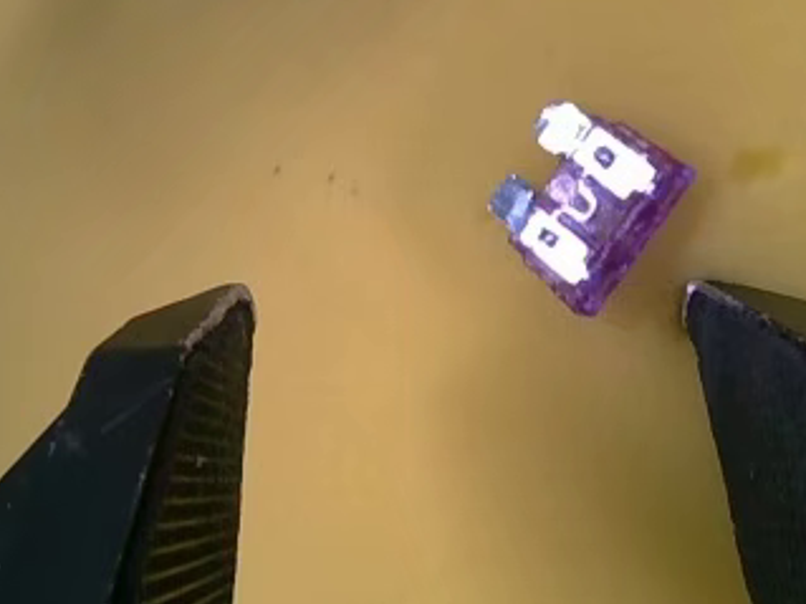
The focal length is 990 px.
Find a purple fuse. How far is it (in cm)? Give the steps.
Position in the image: (589, 226)
Edge pixels: (534, 271), (628, 130)
Size in the image = sqrt((628 - 534)^2 + (271 - 130)^2) = 169 px
Physical size: about 1.8 cm
Depth = focal length * physical size / size in the image = 990 * 1.8 / 169 = 10.5 cm
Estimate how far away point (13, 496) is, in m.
0.066
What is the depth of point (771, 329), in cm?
8.8
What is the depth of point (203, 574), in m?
0.076
